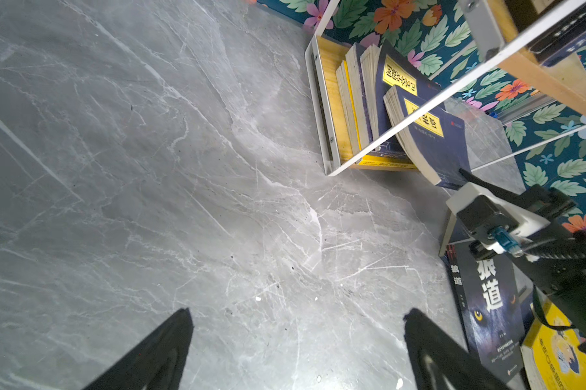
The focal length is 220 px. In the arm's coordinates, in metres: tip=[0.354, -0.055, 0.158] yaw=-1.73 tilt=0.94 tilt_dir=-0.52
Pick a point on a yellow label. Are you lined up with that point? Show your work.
Yellow label: pixel (396, 76)
Where the gripper would land, going straight down: (233, 308)
Offset right in the picture ≈ 0.158 m
Offset up in the picture ≈ 0.254 m
Picture right, in the arm's axes = (cos(yaw), sin(yaw)) = (cos(-1.73), sin(-1.73)) = (-0.159, -0.987)
Picture up, in the arm's axes = (-sin(yaw), cos(yaw)) = (0.987, -0.159)
Move = offset right · picture right + offset up · picture up = 0.158 · (-0.159, -0.987) + 0.254 · (0.987, -0.159) = (0.226, -0.196) m
Target = tip + move = (0.354, -0.055) + (0.226, -0.196) = (0.580, -0.251) m
Distance to move = √(0.226² + (-0.196)²) = 0.299 m
Lined up (within 0.02 m)? 0.299 ≥ 0.02, so no
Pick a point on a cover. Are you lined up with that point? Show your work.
Cover: pixel (482, 280)
Where the gripper would land, going straight down: (233, 308)
Offset right in the picture ≈ 0.405 m
Offset up in the picture ≈ 0.028 m
Picture right, in the arm's axes = (cos(yaw), sin(yaw)) = (cos(-1.73), sin(-1.73)) = (-0.159, -0.987)
Picture up, in the arm's axes = (-sin(yaw), cos(yaw)) = (0.987, -0.159)
Move = offset right · picture right + offset up · picture up = 0.405 · (-0.159, -0.987) + 0.028 · (0.987, -0.159) = (-0.037, -0.404) m
Target = tip + move = (0.354, -0.055) + (-0.037, -0.404) = (0.317, -0.459) m
Distance to move = √((-0.037)² + (-0.404)²) = 0.406 m
Lined up (within 0.02 m)? 0.406 ≥ 0.02, so no
